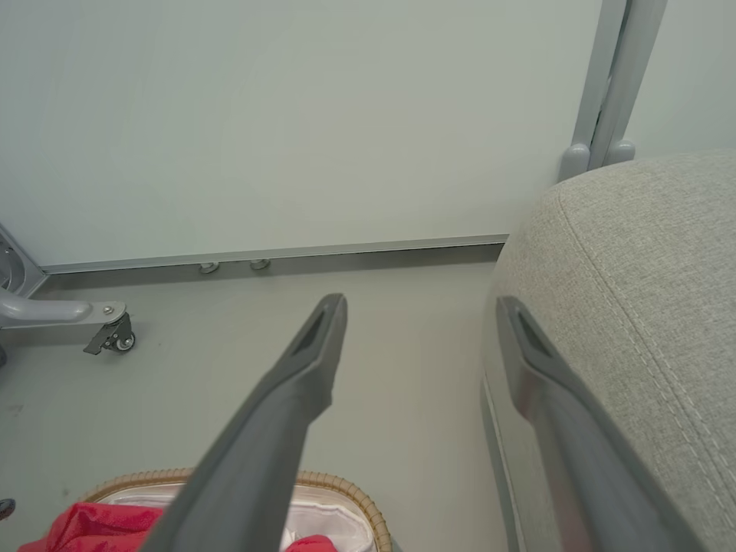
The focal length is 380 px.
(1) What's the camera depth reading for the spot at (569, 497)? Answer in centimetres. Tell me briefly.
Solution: 5.9 cm.
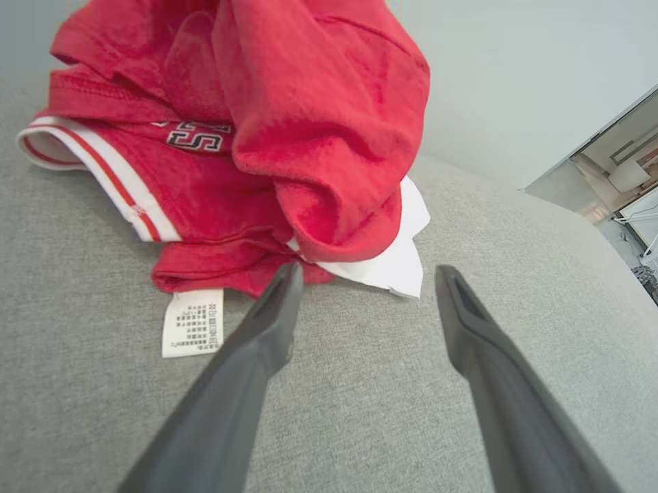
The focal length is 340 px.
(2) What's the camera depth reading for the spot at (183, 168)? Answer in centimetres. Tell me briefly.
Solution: 17.2 cm.
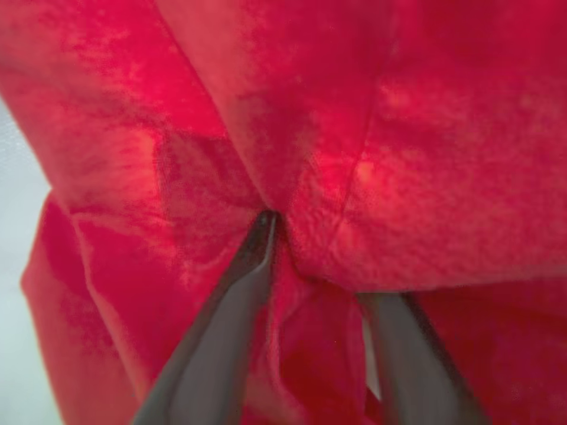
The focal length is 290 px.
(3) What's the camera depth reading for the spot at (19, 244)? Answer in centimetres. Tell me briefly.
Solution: 9.8 cm.
